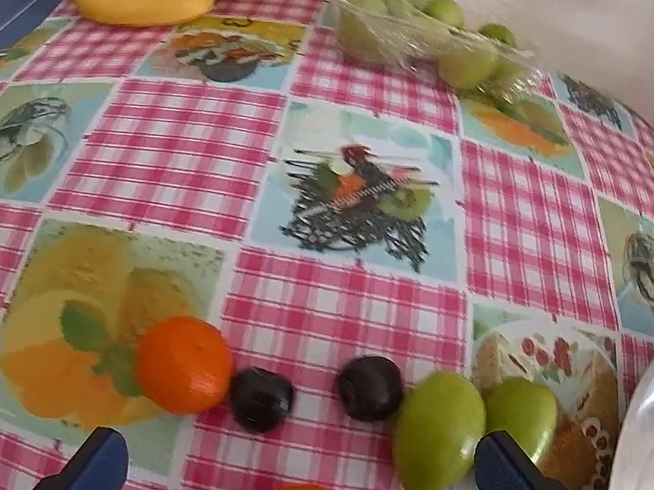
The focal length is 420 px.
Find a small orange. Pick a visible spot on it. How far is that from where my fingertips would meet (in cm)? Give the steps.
Where the fingertips would meet: pixel (296, 416), depth ≈ 13.1 cm
Small orange: pixel (182, 365), depth ≈ 15.7 cm
Forward = object depth - fingertip depth = 15.7 - 13.1 = 2.6 cm
Right of the fingertips ≈ -4.4 cm
Down from the fingertips ≈ -1.3 cm
Distance = sqrt(forward^2 + right^2 + down^2) = sqrt(2.6^2 + (-4.4)^2 + (-1.3)^2) = 5.3 cm
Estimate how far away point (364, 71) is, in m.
0.292
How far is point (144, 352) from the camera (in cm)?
16.0
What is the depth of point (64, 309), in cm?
19.2
